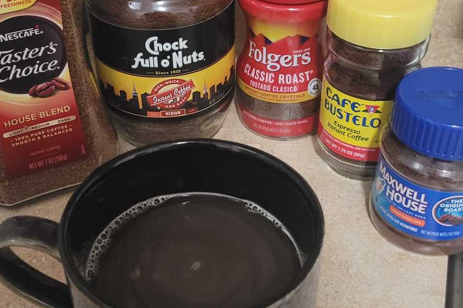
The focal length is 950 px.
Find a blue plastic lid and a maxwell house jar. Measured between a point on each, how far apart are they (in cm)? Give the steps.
Blue plastic lid: at (449, 114), depth ~ 49.6 cm
Maxwell house jar: at (438, 160), depth ~ 51.0 cm
Difference across the image ~ 2.5 cm
Depth difference = 51.0 - 49.6 = 1.4 cm
Distance = sqrt(difference across the image**2 + depth difference**2) = sqrt(2.5**2 + 1.4**2) = 2.9 cm
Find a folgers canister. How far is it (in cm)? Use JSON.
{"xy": [284, 28], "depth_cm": 57.6}
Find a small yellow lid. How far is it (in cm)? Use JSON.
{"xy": [382, 8], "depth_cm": 52.0}
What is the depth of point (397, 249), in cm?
54.6
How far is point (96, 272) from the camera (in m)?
0.485
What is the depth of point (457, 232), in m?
0.523
